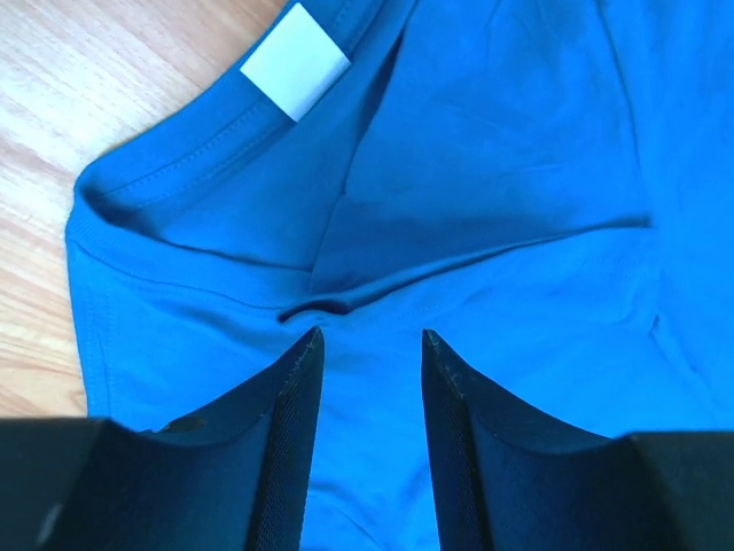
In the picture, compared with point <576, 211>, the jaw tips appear lower.
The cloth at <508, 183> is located 8.6cm from the end effector's fingertips.
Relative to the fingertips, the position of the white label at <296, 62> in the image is higher.
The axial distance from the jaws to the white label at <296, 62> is 5.7cm.
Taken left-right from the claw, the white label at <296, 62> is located 2.3cm left.
